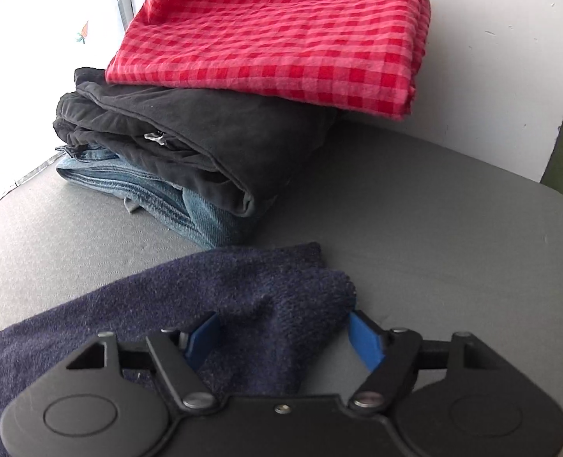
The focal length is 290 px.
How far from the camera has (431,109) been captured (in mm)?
293

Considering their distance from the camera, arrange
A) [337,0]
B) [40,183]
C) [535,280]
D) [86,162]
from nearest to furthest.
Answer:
[535,280] < [337,0] < [86,162] < [40,183]

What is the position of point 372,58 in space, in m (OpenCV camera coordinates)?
(0.046, -0.089, 0.127)

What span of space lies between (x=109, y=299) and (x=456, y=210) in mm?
287

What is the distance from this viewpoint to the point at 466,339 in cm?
7.7

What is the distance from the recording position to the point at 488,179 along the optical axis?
262 millimetres

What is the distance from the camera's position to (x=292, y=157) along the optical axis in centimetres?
17.2

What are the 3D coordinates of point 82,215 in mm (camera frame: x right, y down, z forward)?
(-223, -18, 269)

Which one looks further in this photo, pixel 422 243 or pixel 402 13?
pixel 422 243

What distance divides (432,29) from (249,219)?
11.07 inches

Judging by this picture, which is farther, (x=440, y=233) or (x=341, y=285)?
(x=440, y=233)

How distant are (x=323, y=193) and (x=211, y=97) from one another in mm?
132

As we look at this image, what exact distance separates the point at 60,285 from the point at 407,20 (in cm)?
32.9

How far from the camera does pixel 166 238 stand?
0.753ft

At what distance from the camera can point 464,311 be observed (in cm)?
15.7

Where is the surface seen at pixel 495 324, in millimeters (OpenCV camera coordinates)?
(141, 61, 145)

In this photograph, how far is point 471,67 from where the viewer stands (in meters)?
0.229

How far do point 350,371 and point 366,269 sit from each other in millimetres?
74

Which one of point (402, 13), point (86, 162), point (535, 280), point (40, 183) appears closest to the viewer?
point (402, 13)

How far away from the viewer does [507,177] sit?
265 mm

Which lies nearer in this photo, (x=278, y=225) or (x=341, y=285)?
(x=341, y=285)

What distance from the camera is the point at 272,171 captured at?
0.160m

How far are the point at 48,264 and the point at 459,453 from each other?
322mm
